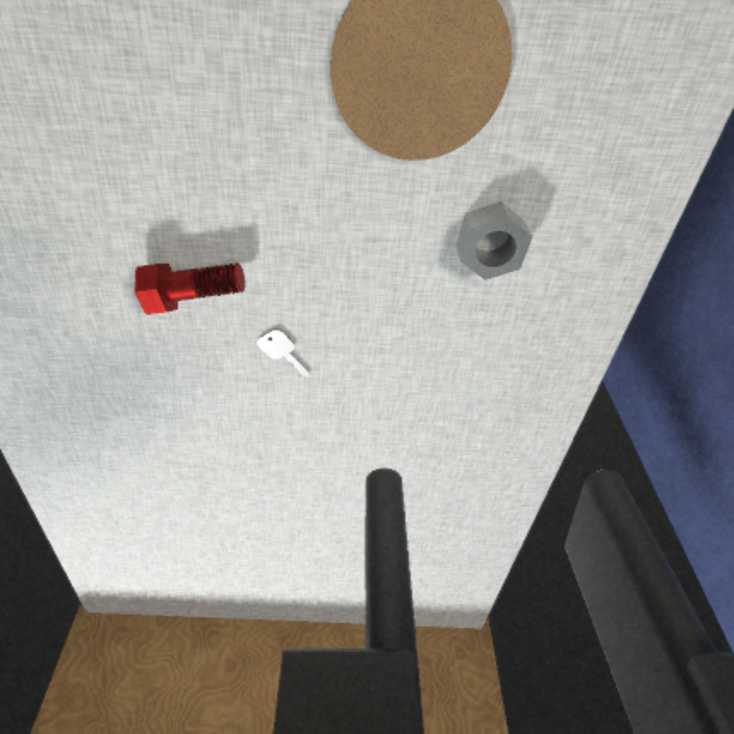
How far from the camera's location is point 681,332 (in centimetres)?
90.4

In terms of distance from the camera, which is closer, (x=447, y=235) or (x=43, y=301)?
(x=447, y=235)

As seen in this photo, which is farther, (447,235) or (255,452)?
(255,452)

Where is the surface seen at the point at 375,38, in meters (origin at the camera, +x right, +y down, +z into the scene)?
(0.004, -0.165, 0.283)

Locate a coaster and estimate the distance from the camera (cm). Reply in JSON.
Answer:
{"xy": [421, 60], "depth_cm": 29.0}

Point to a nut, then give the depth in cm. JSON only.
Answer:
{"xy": [500, 255], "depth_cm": 35.9}

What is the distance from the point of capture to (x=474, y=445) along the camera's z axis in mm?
494

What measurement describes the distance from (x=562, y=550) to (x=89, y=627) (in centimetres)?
185.2

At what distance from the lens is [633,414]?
3.380ft

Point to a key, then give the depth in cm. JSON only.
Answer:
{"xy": [281, 348], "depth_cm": 41.5}

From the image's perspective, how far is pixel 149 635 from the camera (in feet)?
2.24

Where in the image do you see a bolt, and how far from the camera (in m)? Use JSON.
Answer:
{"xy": [183, 284], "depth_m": 0.354}

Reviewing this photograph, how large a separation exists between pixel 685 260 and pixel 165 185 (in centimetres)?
84.7

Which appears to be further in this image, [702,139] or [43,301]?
[43,301]

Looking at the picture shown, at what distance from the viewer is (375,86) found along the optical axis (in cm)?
29.7

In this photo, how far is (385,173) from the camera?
1.092 ft

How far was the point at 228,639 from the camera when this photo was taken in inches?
27.15

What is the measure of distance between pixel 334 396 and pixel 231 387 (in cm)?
8.2

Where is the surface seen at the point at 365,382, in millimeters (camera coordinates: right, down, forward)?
(-2, 12, 443)

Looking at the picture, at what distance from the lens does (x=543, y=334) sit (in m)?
0.41

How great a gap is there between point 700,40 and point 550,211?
10.8cm
